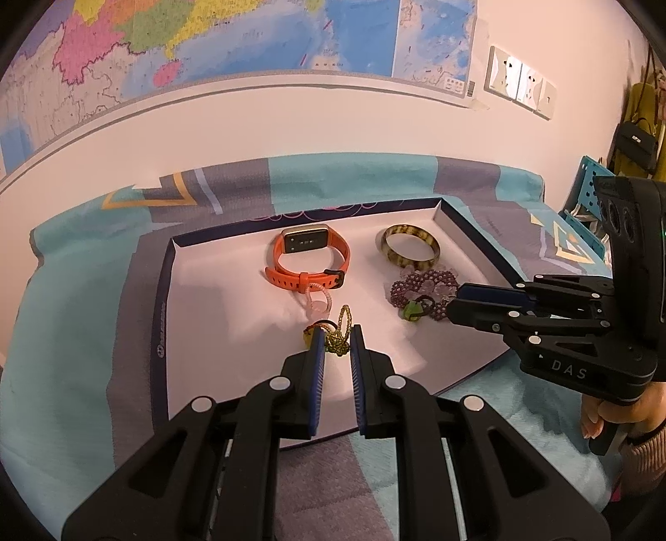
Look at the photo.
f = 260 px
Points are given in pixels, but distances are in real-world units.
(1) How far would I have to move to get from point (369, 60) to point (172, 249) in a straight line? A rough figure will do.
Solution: About 310 mm, straight-line.
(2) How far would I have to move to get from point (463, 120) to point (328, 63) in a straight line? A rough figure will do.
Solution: About 238 mm, straight-line.
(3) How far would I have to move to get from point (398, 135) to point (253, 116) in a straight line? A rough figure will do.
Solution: About 203 mm, straight-line.
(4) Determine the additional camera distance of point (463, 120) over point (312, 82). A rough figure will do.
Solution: Roughly 83 mm farther from the camera.
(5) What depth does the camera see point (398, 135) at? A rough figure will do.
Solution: Looks like 327 mm.
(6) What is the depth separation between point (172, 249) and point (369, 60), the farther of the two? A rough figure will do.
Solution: 43 mm.
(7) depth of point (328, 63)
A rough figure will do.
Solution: It's 232 mm away.
